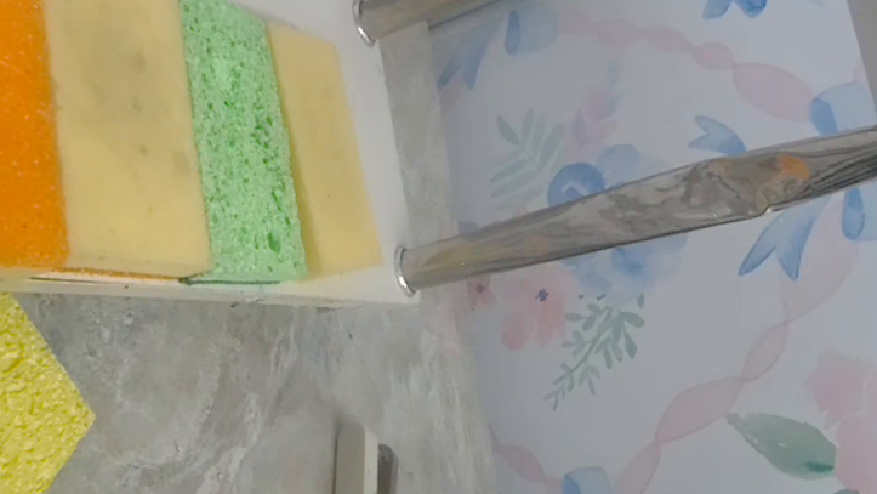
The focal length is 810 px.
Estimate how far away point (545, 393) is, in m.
0.845
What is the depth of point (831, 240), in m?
0.739
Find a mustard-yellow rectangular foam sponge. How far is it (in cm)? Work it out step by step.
Location: (328, 163)
Edge pixels: (304, 34), (347, 271)
Size in the image = sqrt((347 - 304)^2 + (271 - 34)^2) = 241 px
Physical size ≈ 11.4 cm
Depth = focal length * physical size / size in the image = 810 * 11.4 / 241 = 38.3 cm
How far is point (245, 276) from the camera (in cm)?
32.9
